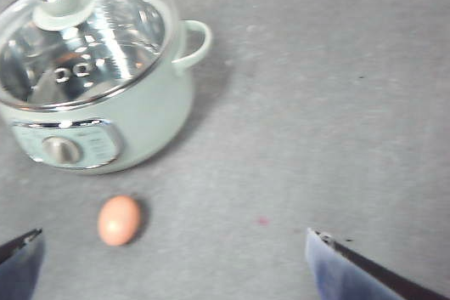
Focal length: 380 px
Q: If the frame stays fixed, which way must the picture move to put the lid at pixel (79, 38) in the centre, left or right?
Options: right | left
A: right
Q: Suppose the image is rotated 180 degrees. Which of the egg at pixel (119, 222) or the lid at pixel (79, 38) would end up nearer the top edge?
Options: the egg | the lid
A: the egg
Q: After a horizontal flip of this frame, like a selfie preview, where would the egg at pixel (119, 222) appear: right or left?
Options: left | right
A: right
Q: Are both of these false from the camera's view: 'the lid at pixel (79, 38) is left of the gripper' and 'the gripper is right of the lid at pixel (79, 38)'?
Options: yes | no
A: no
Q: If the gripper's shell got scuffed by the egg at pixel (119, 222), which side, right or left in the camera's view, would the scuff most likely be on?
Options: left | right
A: left
